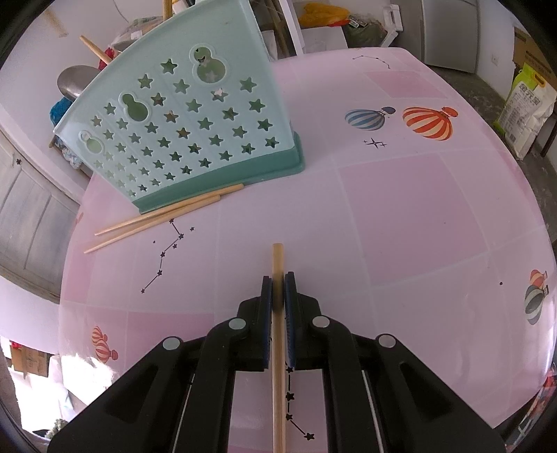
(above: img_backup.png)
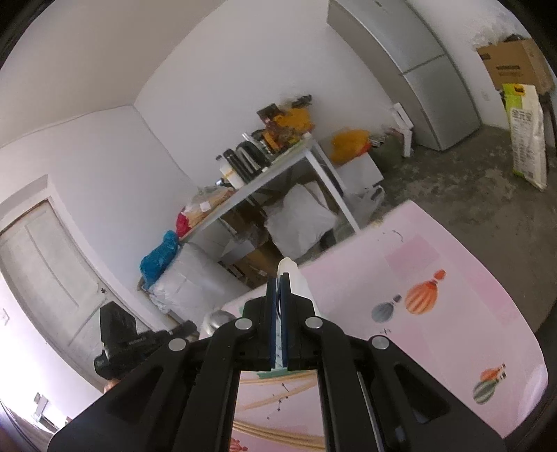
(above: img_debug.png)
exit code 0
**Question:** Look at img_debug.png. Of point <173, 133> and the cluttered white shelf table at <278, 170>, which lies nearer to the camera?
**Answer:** The cluttered white shelf table at <278, 170>

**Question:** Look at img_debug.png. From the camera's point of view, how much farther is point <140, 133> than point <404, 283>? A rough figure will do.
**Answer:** 76 inches

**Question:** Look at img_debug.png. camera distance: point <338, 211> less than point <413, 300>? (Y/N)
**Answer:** N

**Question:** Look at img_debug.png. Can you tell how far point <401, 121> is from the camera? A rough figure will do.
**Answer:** 66 inches

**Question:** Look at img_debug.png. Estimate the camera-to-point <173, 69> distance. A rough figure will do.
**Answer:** 76 inches

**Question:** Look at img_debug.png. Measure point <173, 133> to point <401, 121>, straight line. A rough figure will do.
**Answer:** 106 inches

